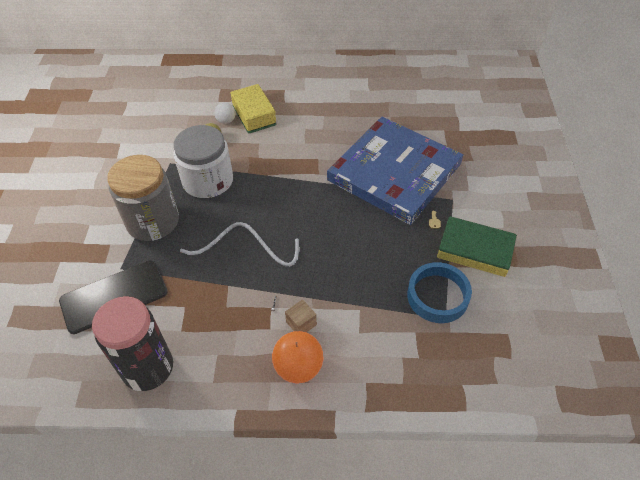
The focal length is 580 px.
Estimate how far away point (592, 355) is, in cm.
81.7
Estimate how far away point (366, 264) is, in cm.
91.4
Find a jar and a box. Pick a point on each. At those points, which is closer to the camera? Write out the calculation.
Jar: pixel (133, 343), depth: about 69.3 cm
Box: pixel (395, 169), depth: about 100.1 cm
Depths: 69.3 < 100.1
Answer: jar
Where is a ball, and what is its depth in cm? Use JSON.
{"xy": [224, 113], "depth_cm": 108.4}
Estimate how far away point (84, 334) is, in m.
0.845
